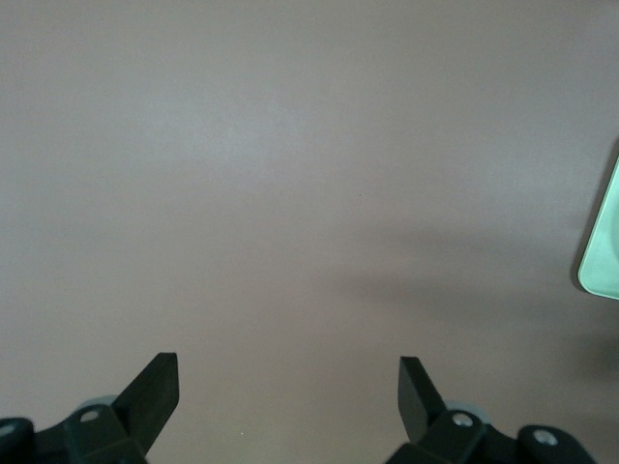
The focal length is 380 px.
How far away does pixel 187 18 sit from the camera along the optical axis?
0.590m

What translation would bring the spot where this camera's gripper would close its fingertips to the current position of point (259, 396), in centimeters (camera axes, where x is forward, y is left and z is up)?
(50.8, 8.5, -22.7)

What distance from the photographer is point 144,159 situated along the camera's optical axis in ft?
2.055

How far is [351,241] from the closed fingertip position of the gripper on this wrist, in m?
0.467

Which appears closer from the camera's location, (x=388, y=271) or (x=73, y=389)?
(x=388, y=271)

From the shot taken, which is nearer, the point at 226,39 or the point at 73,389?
the point at 226,39

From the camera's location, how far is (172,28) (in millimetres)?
594

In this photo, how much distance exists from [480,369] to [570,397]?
0.159 meters

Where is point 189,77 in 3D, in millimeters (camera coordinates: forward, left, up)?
(603, 200, 256)

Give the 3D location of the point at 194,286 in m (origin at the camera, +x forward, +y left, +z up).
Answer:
(0.651, 0.205, -0.088)

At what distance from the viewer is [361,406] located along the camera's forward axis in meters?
0.661

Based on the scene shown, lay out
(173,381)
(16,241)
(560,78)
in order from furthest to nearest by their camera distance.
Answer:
(16,241), (560,78), (173,381)

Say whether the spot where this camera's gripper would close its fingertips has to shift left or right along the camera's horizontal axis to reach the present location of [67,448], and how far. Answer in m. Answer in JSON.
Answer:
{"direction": "left", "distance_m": 0.054}

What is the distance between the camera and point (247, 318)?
653 millimetres

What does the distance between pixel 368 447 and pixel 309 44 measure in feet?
2.276

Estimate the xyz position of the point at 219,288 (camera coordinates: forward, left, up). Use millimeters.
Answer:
(649, 162, -91)

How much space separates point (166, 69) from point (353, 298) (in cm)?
48.6

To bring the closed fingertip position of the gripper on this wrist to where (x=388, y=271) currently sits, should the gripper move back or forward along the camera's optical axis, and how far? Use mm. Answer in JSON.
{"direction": "forward", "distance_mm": 461}

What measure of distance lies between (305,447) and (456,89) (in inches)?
26.19

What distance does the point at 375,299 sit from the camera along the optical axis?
0.633 m

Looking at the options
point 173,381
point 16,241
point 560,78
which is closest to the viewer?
point 173,381

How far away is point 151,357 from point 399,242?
1.599 ft

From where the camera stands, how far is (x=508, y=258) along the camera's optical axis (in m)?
0.609

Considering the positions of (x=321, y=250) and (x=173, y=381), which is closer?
(x=173, y=381)

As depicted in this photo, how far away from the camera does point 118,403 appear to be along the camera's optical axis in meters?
0.117

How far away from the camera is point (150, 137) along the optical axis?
0.620 m

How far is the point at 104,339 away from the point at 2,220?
0.906ft
